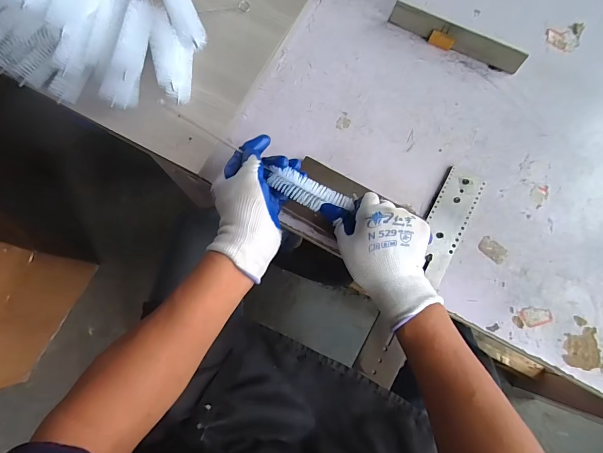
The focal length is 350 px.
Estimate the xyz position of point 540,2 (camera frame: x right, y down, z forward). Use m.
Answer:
(0.376, -0.353, 0.560)

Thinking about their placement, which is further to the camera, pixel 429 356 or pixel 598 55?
pixel 598 55

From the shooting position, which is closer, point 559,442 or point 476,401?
point 476,401

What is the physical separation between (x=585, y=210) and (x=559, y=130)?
11.9 centimetres

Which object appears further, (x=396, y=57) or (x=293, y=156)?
(x=396, y=57)

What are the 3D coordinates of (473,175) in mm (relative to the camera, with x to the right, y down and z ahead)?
(234, -69, 481)

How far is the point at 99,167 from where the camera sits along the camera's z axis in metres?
1.188

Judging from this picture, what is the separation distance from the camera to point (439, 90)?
513 millimetres

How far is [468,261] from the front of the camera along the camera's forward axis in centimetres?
45.6

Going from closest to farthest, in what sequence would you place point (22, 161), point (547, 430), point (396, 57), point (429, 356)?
point (429, 356), point (396, 57), point (547, 430), point (22, 161)

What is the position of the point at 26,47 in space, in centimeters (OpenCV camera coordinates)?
(-35.4, -23.0, 43.2)

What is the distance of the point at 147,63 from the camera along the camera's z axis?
444 mm

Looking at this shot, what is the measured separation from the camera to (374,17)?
1.766ft

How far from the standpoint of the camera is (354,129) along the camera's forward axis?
1.626 ft

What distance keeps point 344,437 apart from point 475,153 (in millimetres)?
450

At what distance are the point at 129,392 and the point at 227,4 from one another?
51.7 centimetres

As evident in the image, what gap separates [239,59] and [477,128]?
0.354 metres

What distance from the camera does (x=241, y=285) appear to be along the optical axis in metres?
0.362

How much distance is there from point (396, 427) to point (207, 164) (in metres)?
0.456

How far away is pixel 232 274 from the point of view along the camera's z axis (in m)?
0.351

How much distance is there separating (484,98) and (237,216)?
0.409 metres

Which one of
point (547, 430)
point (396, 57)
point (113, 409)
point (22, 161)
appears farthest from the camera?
point (22, 161)

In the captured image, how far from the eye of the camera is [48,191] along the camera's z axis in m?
1.415
